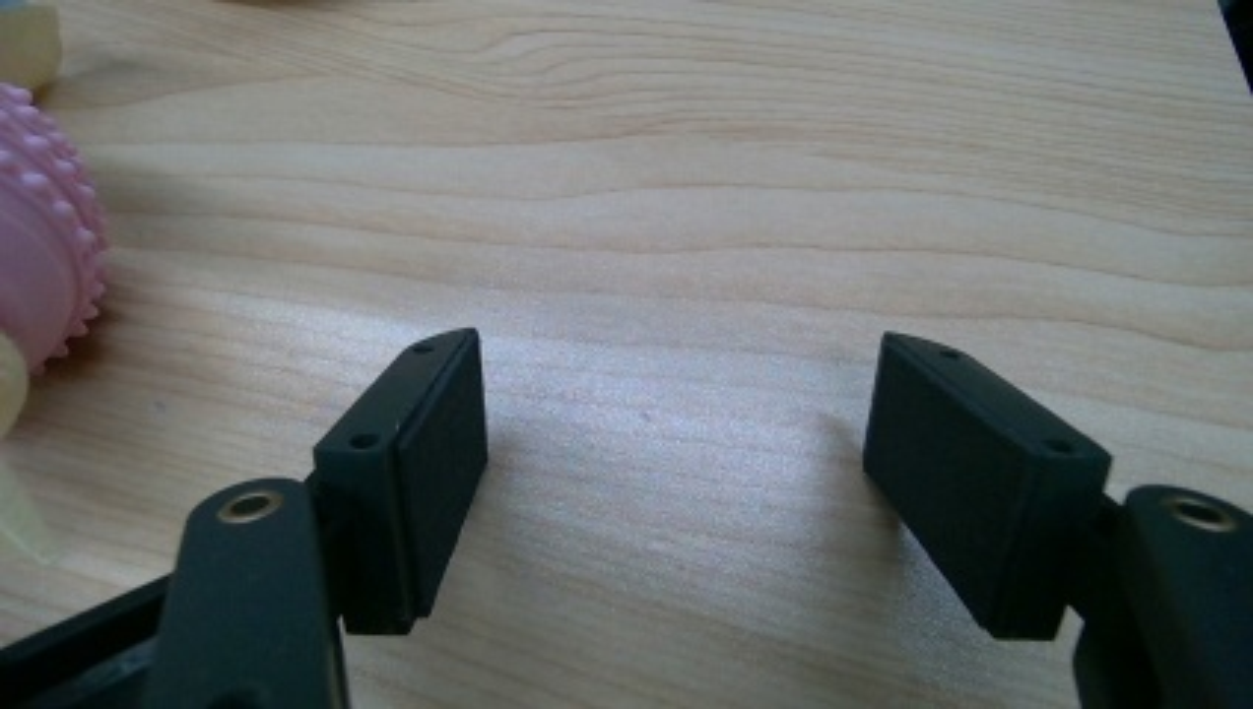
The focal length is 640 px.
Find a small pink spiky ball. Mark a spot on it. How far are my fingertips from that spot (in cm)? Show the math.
Where the fingertips would meet: pixel (676, 391), depth: about 11.2 cm
Small pink spiky ball: pixel (54, 243), depth: about 9.3 cm
Ahead = object depth - fingertip depth = 9.3 - 11.2 = -1.9 cm
Right of the fingertips: about -9.2 cm
Down from the fingertips: about -2.3 cm
Straight-line distance = sqrt(ahead^2 + right^2 + down^2) = sqrt((-1.9)^2 + (-9.2)^2 + (-2.3)^2) = 9.7 cm
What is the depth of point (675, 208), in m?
0.13
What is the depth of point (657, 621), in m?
0.09
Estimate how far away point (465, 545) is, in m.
0.10
